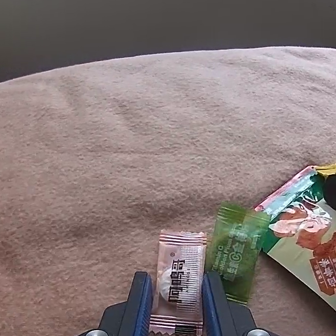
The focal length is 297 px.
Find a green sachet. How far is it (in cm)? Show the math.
Pixel: (233, 256)
Endpoints: (207, 245), (258, 258)
Apparent size = sqrt((258 - 207)^2 + (258 - 245)^2) = 53 px
True size ≈ 2.4 cm
Distance from the camera = focal length * true size / apparent size = 297 * 2.4 / 53 = 13.4 cm
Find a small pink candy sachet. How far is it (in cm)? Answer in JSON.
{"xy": [180, 265], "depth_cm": 12.8}
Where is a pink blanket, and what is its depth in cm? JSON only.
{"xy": [135, 136], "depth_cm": 18.0}
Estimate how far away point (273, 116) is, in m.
0.200
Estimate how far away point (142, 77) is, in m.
0.225
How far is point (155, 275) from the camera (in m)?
0.129
